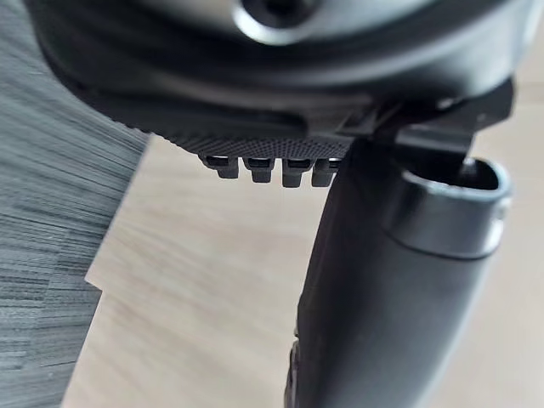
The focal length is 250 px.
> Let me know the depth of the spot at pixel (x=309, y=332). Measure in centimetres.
approximately 6.4 centimetres
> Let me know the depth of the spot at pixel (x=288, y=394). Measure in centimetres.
approximately 8.9 centimetres
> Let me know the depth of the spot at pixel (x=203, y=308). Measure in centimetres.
approximately 44.5 centimetres
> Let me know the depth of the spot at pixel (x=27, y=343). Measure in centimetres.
approximately 55.2 centimetres
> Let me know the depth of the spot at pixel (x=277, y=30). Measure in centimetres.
approximately 3.8 centimetres
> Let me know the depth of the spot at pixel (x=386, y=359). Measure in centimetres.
approximately 5.4 centimetres
